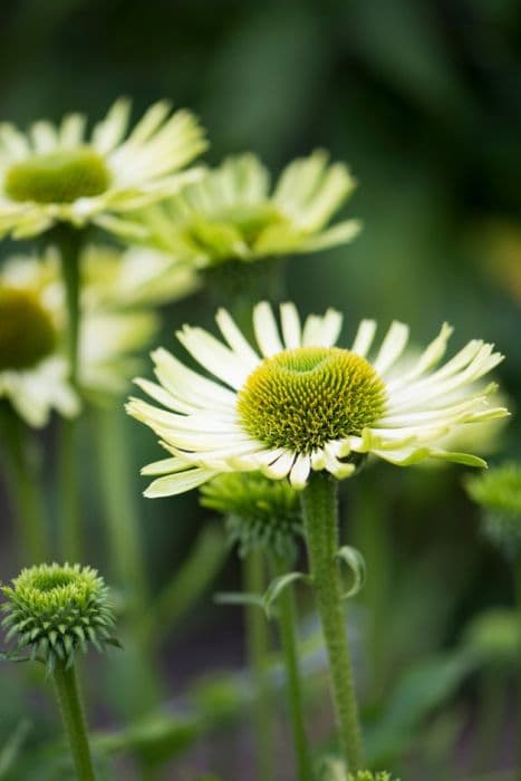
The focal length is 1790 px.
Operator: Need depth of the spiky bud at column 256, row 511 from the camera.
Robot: Around 0.435 m.
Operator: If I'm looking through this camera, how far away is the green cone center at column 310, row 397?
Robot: Depth: 0.412 m.
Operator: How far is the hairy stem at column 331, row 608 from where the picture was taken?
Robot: About 0.405 m from the camera.
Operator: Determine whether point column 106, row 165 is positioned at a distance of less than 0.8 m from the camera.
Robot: yes
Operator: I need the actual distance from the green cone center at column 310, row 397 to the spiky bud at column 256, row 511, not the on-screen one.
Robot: Approximately 0.038 m.
